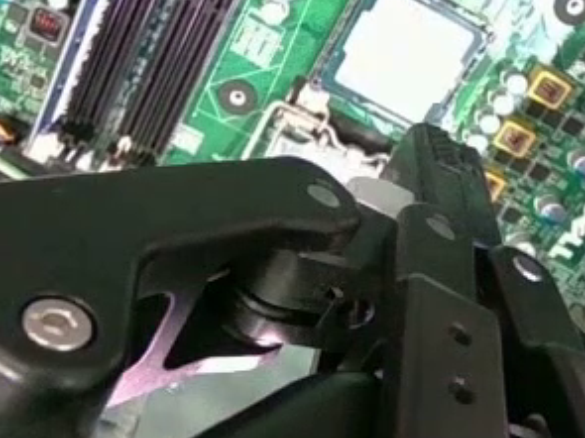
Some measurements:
<question>From where the camera stands, is pixel [14, 199] or pixel [413, 230] closer? Answer in JSON.</question>
<answer>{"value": "pixel [14, 199]"}</answer>
<question>Is the gap between the camera and pixel [447, 353] smaller than 20 centimetres? Answer in JSON.</question>
<answer>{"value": true}</answer>
<question>When you look at this picture and think about how far things are from the camera, which would you say is nearer, pixel [94, 240] or pixel [233, 76]? Answer in JSON.</question>
<answer>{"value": "pixel [94, 240]"}</answer>
<question>is pixel [409, 173] further away than 26 centimetres from cam
Answer in JSON.</question>
<answer>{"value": false}</answer>
<question>camera to pixel [449, 343] distance pls
Report lengths in cm. Answer in JSON.</question>
<answer>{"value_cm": 8.9}</answer>
<question>Say how far pixel [94, 240] is from pixel [449, 343]. Report lengths in cm. Answer in JSON.</question>
<answer>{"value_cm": 4.1}</answer>
